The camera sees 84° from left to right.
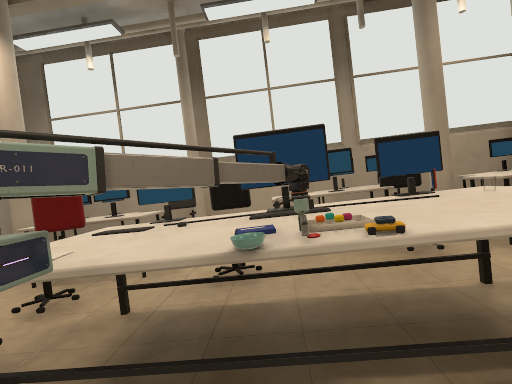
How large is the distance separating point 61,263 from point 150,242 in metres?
0.367

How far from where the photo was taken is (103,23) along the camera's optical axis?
173.82 inches

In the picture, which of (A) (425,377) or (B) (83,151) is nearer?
(B) (83,151)

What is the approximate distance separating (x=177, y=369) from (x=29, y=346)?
159.3 cm

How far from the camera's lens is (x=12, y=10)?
4.056 meters

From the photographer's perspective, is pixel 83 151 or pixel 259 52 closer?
pixel 83 151

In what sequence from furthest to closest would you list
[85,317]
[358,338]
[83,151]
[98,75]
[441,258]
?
[98,75]
[85,317]
[441,258]
[358,338]
[83,151]

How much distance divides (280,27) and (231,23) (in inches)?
38.61

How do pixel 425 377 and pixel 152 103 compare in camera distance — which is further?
pixel 152 103

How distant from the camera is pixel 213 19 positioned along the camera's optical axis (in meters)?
4.577

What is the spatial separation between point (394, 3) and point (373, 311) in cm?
588.8

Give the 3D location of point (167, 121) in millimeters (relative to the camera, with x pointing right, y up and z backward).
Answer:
(-1792, 1427, -5723)

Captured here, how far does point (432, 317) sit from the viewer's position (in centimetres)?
178.3

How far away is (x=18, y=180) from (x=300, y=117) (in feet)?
17.715

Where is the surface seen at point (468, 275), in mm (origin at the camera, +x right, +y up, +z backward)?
(1780, -700, -2368)

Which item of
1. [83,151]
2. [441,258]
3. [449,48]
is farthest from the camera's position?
[449,48]

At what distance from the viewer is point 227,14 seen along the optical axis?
448.8 cm

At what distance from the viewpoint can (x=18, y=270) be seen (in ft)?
1.717

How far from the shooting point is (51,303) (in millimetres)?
2885

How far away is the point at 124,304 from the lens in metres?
2.376

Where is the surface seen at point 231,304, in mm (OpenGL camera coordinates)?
(-203, -932, -2341)

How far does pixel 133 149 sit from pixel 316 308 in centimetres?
504.7

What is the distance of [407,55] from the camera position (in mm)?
5343
